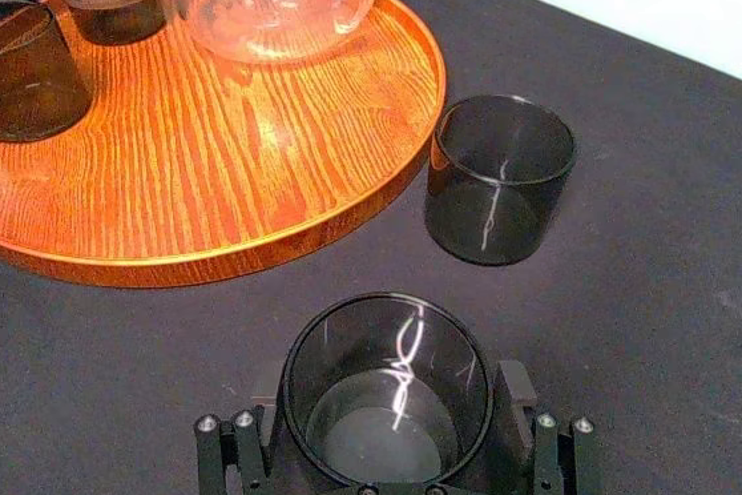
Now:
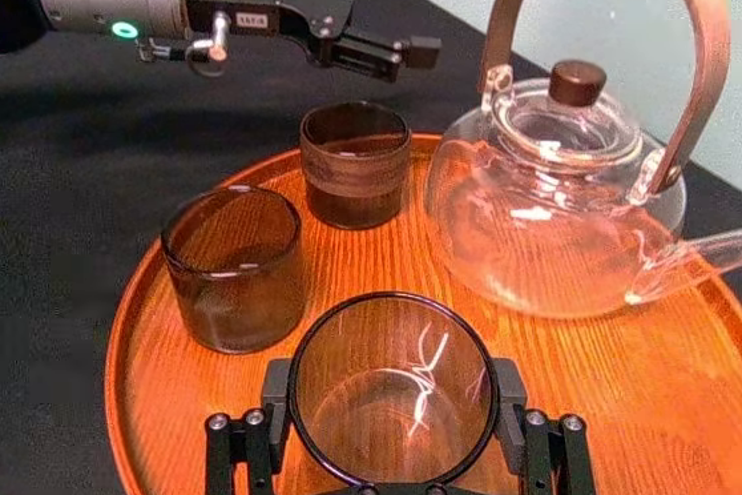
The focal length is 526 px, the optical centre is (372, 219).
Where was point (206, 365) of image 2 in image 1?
[8, 155]
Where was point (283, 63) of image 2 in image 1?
out of view
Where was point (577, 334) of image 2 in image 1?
[313, 69]
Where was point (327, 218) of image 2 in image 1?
[100, 40]
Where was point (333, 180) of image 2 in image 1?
out of view
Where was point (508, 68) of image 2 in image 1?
out of view
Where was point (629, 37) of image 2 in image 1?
out of view
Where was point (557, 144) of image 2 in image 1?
out of view
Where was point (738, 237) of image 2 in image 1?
out of view
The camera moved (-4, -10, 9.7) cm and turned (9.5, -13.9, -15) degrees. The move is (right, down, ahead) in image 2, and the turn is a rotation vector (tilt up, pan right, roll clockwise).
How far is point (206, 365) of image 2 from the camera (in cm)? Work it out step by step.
Same point in image 1: (8, 155)
Lens distortion: small
Without the rotation = (8, 155) rotated by (-9.5, 13.9, 15) degrees = (189, 180)
Disparity in y = 180 - 365 = -185 px
Pixels from centre = 180 - 219 = -39 px
Depth = (focal length * move down - pixels from centre * move ahead) / disparity = (526 * (-10) - (-39) * 9.7) / (-185) = (-5260 - (-378.3)) / (-185) = -4881.7 / (-185) = 26.4 cm
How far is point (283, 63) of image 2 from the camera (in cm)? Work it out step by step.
Same point in image 1: out of view, so can't triangulate
Depth ≈ 55.4 cm
